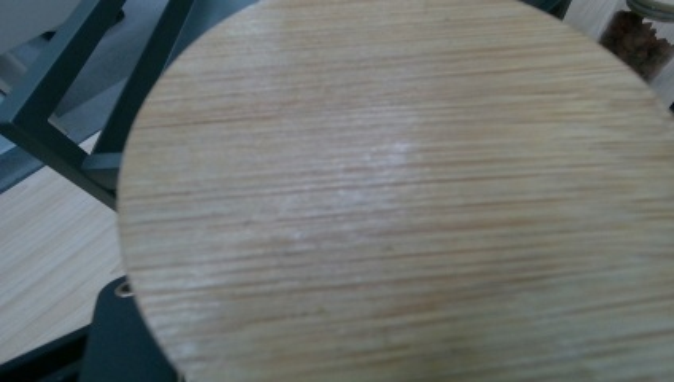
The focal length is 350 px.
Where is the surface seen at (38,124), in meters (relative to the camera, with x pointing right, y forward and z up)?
(-0.122, 0.140, 0.027)

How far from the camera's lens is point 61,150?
0.149m

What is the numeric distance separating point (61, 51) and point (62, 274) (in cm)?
21.1

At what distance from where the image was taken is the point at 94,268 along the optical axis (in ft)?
0.923

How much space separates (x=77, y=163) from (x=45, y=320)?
0.184m

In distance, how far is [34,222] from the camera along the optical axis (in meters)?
0.315

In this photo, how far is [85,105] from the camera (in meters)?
1.459

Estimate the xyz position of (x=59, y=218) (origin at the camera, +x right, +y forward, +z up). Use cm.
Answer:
(-25.5, 31.5, -2.5)

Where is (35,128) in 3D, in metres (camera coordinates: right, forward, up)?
(-0.122, 0.139, 0.026)

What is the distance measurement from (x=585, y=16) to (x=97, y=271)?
57.7 centimetres

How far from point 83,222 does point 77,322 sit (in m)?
0.094

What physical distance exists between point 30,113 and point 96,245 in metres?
0.194

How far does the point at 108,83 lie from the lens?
1539 mm

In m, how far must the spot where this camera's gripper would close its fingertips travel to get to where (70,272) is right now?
0.290

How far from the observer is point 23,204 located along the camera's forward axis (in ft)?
1.080

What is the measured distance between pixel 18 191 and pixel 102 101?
1378mm

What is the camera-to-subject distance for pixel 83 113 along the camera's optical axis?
4.678ft

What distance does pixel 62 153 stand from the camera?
150 mm

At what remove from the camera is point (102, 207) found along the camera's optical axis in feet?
1.038
